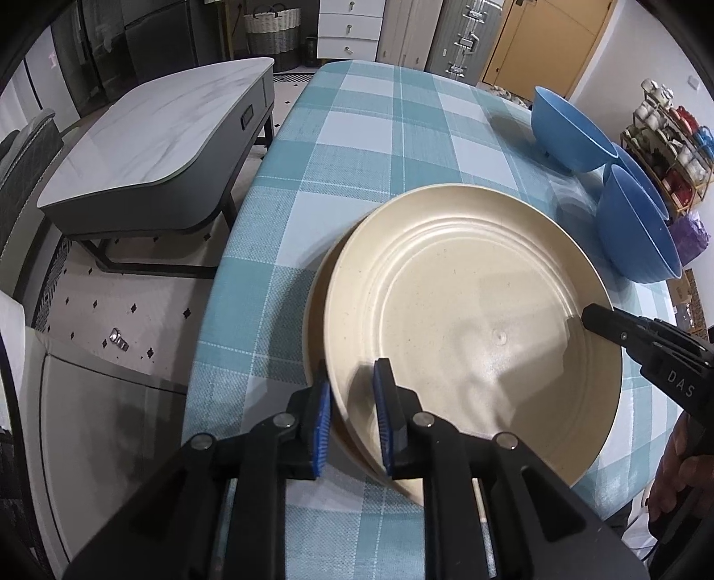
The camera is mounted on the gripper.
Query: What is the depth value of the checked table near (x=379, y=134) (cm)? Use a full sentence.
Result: Looking through the camera, the checked table near (x=379, y=134) is about 25.5 cm away.
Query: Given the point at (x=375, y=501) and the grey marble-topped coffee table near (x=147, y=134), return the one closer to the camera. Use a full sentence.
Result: Weighing the point at (x=375, y=501) against the grey marble-topped coffee table near (x=147, y=134) for camera distance, the nearer is the point at (x=375, y=501).
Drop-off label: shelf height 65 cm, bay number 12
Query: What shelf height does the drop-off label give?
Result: The label gives a shelf height of 65 cm.
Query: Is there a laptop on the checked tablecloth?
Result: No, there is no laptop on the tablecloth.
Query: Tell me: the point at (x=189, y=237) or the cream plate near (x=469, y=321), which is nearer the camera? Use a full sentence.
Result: Of the point at (x=189, y=237) and the cream plate near (x=469, y=321), nearest the camera position is the cream plate near (x=469, y=321).
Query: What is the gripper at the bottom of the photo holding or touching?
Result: The edge of a cream plate
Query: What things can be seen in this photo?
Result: There are plates, blue bowls, a checked tablecloth, a coffee table with a marble-look top, a shoe rack, a white chest of drawers, a woven basket and black grippers.
